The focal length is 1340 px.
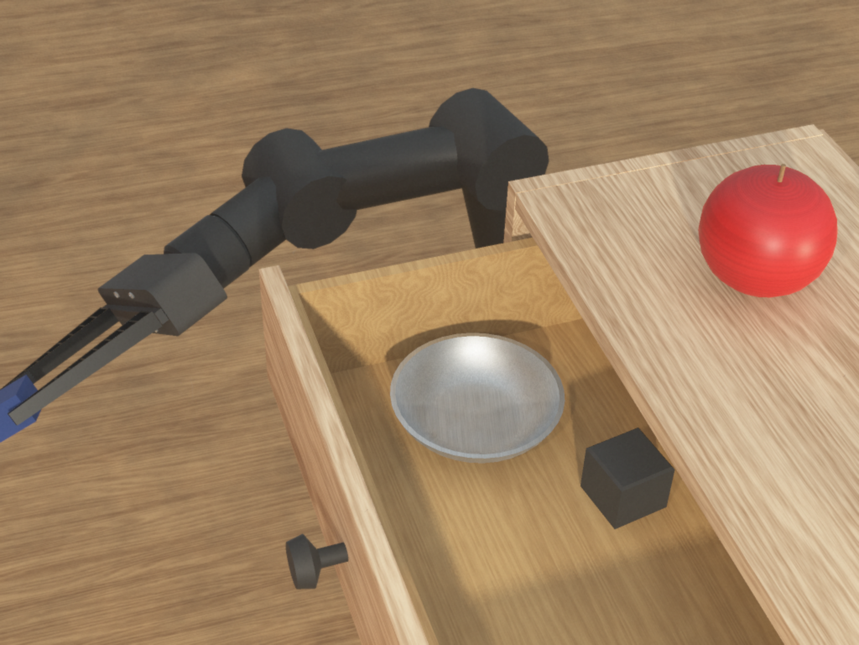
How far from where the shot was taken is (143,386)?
4.625 ft

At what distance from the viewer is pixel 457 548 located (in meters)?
0.730

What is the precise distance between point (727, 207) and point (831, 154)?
16.9 cm

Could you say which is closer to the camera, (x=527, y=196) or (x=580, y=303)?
(x=580, y=303)

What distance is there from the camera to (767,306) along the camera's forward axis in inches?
28.79

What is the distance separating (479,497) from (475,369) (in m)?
0.094

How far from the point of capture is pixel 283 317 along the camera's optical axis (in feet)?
2.415

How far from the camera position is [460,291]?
817mm

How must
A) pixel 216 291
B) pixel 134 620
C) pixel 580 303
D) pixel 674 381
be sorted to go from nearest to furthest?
pixel 674 381 → pixel 580 303 → pixel 216 291 → pixel 134 620

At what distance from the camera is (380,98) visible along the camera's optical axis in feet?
5.970

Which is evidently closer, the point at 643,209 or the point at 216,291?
the point at 643,209

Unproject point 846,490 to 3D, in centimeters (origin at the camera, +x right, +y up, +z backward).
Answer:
(19.7, -8.0, -63.6)

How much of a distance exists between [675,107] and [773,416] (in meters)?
1.208

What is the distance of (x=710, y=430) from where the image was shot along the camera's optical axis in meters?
0.663

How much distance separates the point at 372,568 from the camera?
614 mm

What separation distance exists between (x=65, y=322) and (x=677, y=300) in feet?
3.014

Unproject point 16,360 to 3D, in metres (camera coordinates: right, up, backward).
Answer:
(-0.441, -0.041, -1.434)
